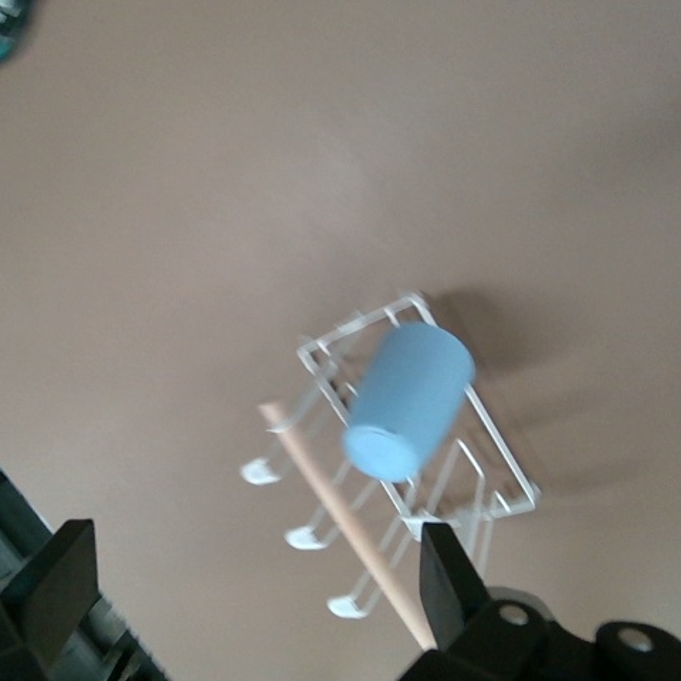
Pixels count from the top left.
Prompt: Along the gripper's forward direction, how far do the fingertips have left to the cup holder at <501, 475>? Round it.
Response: roughly 35 centimetres

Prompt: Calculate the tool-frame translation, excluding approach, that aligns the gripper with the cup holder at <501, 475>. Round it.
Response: 21 centimetres right, 9 centimetres down

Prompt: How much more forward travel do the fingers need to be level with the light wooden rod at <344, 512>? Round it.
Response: roughly 21 centimetres

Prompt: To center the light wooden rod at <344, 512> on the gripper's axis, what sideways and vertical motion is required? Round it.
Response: 5 centimetres right, 7 centimetres down

